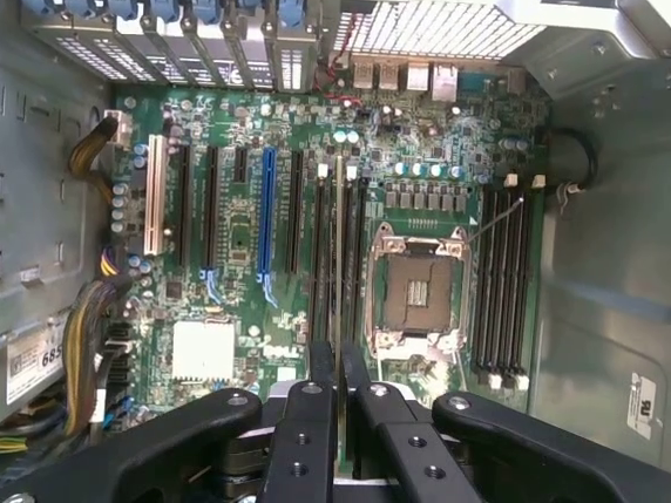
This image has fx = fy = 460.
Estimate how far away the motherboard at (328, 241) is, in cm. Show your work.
Physical size ≈ 31.8 cm
Edge pixels: (110, 244), (538, 240)
Size in pixels = √((538 − 110)² + (244 − 240)²) = 428 px
Distance from the camera = focal length × physical size ÷ size in pixels = 460 × 31.8 ÷ 428 = 34.2 cm
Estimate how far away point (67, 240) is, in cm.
29.2
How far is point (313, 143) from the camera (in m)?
0.34
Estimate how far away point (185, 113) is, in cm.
33.8
